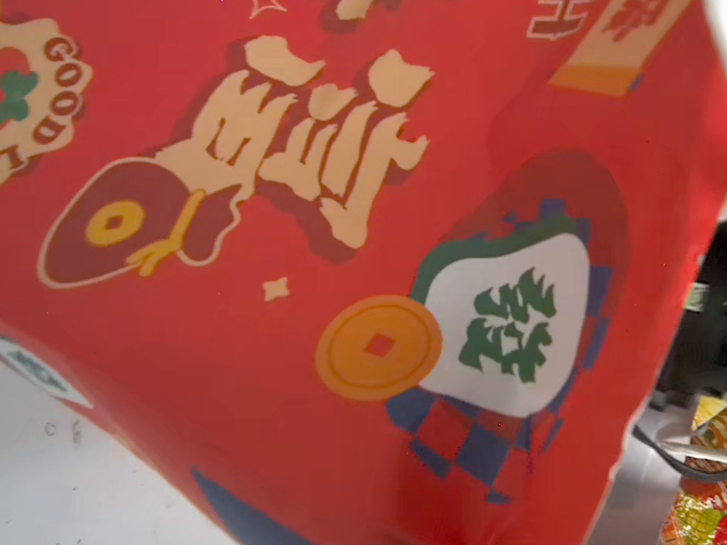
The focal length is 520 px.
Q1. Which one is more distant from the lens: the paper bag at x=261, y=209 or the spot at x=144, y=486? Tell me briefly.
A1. Farther: the spot at x=144, y=486

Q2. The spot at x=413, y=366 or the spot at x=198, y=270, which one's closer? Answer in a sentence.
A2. The spot at x=413, y=366 is the nearer one.

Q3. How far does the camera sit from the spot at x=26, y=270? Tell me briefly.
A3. Somewhere near 15.6 centimetres.

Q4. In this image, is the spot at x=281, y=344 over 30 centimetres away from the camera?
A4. no

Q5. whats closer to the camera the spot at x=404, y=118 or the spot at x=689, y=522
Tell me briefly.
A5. The spot at x=404, y=118.

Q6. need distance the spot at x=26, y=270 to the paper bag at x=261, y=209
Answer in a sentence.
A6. It's about 5.9 centimetres.

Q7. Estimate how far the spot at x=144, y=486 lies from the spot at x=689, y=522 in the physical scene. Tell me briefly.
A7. 25.1 centimetres

